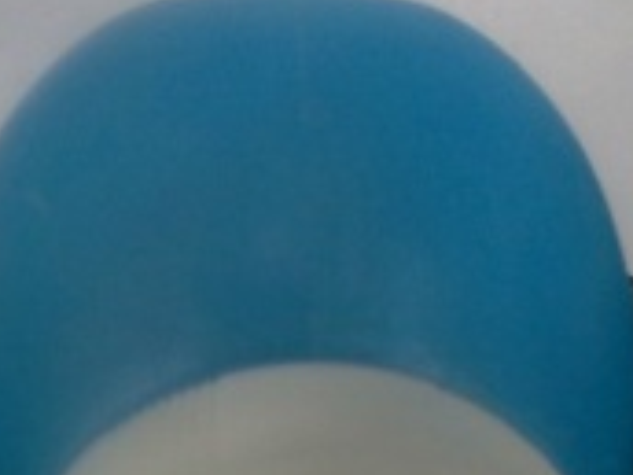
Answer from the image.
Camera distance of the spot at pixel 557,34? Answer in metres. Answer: I'd estimate 0.214 meters.
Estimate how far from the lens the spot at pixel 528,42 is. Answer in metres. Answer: The spot at pixel 528,42 sits about 0.214 meters away.
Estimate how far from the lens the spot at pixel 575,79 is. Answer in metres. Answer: The camera is 0.217 meters from the spot at pixel 575,79.
